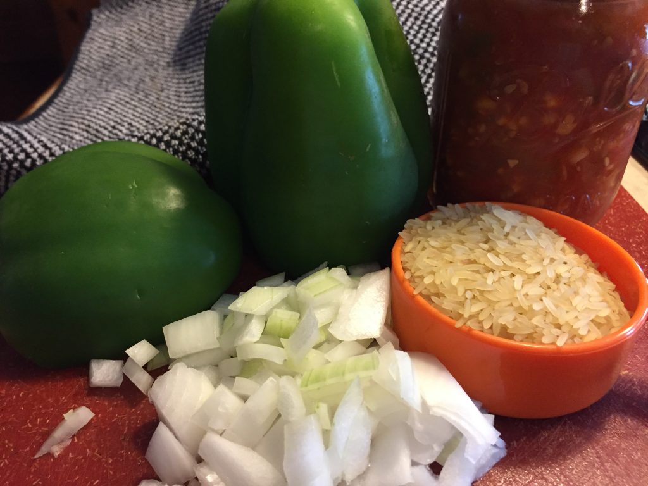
1. Determine the length of the uncooked rice at <509, 275>. Answer in m. Number only.
0.073
2. Whats the length of the onion piece at <452, 404>
Answer in m. Number only.
0.035
3. What's the biggest dimension of the onion skin piece at <66, 428> in m? Number only.
0.023
